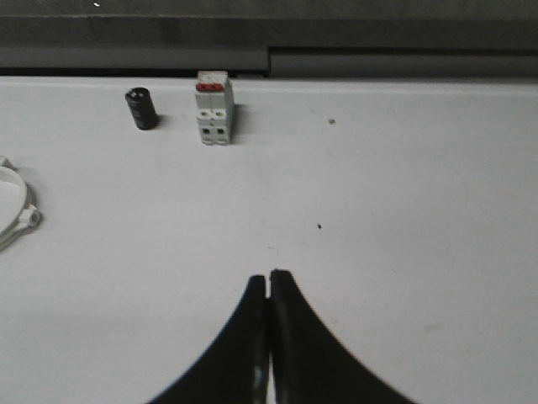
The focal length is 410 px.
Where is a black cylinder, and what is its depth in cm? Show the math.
Pixel: (139, 98)
Edge pixels: (135, 88), (150, 128)
Apparent size = √((150 - 135)² + (128 - 88)²) = 43 px
Real size ≈ 5.2 cm
Depth = focal length · real size / apparent size = 410 · 5.2 / 43 = 49.6 cm
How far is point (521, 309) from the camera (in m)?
0.374
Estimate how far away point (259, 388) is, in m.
0.066
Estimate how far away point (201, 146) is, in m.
0.521
